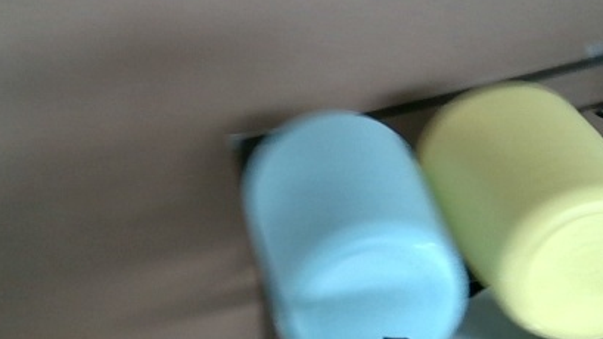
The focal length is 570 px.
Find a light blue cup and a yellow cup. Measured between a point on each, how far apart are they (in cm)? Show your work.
Light blue cup: pixel (358, 260), depth: about 19.2 cm
Yellow cup: pixel (575, 246), depth: about 17.7 cm
Offset across the image: about 6.5 cm
Depth offset = 19.2 - 17.7 = 1.5 cm
Distance = sqrt(offset across the image^2 + depth offset^2) = sqrt(6.5^2 + 1.5^2) = 6.7 cm
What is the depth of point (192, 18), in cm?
30.7
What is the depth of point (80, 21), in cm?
30.5
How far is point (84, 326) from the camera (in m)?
0.36
